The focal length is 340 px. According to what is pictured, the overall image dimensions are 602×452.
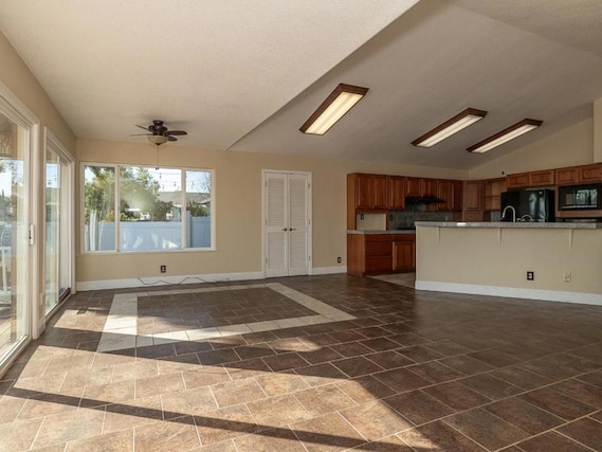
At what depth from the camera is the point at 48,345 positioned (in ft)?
9.56

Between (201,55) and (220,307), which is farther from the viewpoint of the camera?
(220,307)

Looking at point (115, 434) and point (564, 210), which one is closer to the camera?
point (115, 434)

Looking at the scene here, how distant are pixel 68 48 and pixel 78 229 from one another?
3.30 m

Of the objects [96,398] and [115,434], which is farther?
[96,398]

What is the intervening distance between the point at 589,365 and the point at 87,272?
613 centimetres

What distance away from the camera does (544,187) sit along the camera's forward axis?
6721 mm

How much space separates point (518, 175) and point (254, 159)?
215 inches

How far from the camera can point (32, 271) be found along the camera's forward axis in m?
3.02

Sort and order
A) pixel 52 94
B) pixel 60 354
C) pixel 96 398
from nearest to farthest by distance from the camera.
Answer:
pixel 96 398 → pixel 60 354 → pixel 52 94

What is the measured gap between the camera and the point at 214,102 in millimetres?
3874

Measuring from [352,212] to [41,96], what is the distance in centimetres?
544

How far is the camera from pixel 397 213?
7957 mm

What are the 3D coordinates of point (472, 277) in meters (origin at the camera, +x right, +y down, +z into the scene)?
(2.58, 0.78, 5.18)

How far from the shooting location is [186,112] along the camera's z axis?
420 cm

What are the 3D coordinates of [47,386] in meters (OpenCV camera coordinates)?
(-1.70, 1.08, 2.19)

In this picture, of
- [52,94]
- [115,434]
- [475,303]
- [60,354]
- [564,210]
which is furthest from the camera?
[564,210]

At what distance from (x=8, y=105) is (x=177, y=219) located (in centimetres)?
344

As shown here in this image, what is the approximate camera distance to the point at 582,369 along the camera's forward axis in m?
2.54

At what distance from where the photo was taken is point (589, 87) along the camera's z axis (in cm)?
567

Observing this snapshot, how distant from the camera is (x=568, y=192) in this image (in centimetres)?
633

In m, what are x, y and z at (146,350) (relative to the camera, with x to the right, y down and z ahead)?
(-1.32, 1.07, 2.82)

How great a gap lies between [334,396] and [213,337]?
58.5 inches
